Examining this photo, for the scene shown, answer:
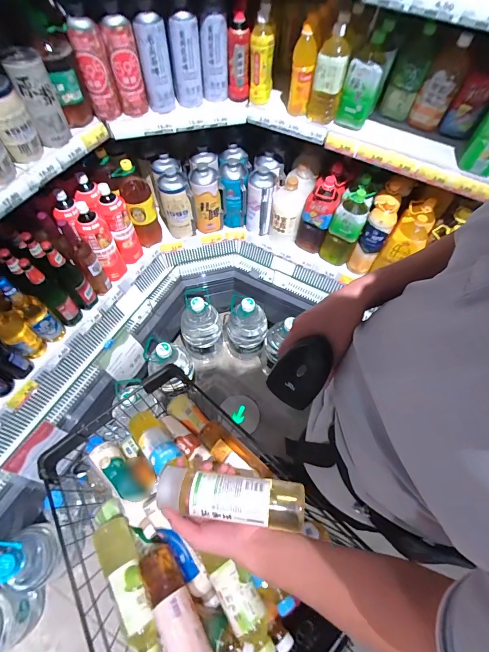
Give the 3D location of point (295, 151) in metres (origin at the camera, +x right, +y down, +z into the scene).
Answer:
(0.225, -0.763, 1.385)

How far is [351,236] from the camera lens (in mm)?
1163

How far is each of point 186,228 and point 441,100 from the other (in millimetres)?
953

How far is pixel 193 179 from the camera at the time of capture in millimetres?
1204

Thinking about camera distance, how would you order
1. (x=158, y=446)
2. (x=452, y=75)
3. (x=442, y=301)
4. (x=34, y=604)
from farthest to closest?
(x=34, y=604), (x=452, y=75), (x=158, y=446), (x=442, y=301)

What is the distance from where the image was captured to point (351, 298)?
1.287 feet

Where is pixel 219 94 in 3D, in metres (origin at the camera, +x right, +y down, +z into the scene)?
(-0.092, -0.858, 1.174)

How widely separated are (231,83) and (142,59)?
0.33 metres

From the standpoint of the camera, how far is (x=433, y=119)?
998 mm

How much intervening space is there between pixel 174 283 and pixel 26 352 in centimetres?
56.0

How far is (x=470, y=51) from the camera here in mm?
842

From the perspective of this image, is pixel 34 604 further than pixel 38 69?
Yes

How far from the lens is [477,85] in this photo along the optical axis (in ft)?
2.90

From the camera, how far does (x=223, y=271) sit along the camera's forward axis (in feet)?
4.42

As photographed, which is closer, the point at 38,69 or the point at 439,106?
the point at 38,69

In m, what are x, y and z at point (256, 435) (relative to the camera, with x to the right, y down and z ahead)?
(0.053, 0.473, 1.366)

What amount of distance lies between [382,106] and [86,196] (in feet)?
3.37

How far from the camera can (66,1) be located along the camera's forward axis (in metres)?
0.77

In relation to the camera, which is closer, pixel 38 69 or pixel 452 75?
pixel 38 69

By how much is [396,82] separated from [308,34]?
303 millimetres

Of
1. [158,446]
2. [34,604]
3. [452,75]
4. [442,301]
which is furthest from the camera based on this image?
[34,604]

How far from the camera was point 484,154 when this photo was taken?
2.839 ft

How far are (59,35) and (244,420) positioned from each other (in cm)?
138.0
